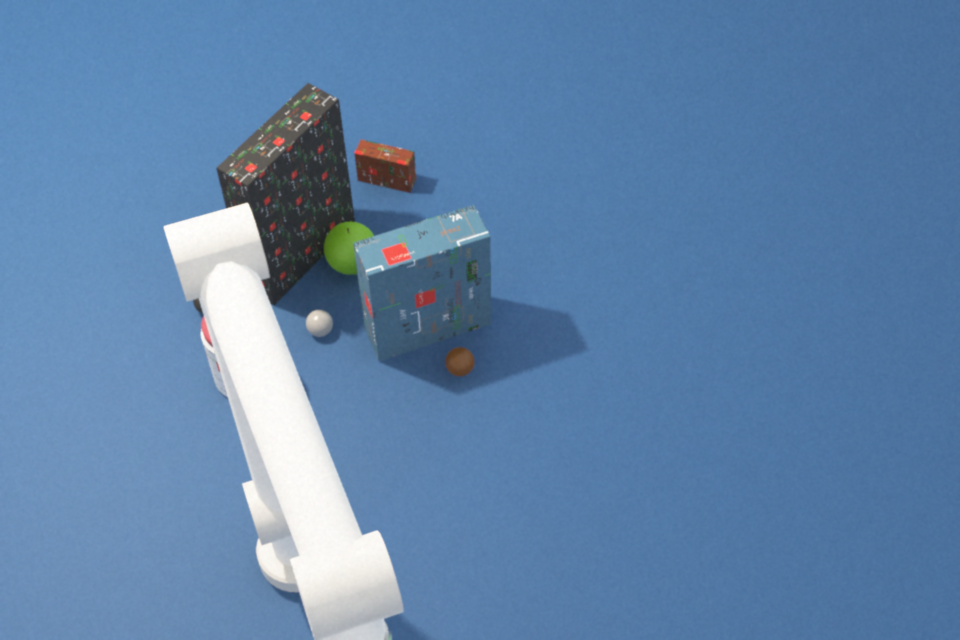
If I'm looking through this camera, how far away is the ball at x=319, y=323?
(A) 440 cm (B) 214 cm
B
checking depth order, the point at x=11, y=614 or the point at x=364, y=145 nearer the camera?
(A) the point at x=11, y=614 (B) the point at x=364, y=145
A
So how far away from us is the box at x=425, y=282 in this picture?
(A) 203 cm (B) 425 cm
A
Estimate the distance that separates the ball at x=319, y=323 and the box at x=425, y=282.
(A) 20 cm (B) 35 cm (C) 11 cm
A
Give the depth of the point at x=12, y=414 relative to the camera.
(A) 142 cm (B) 95 cm (C) 210 cm
C
How far back from the lens is the point at x=382, y=183?
(A) 136 cm (B) 397 cm (C) 233 cm (D) 80 cm
C
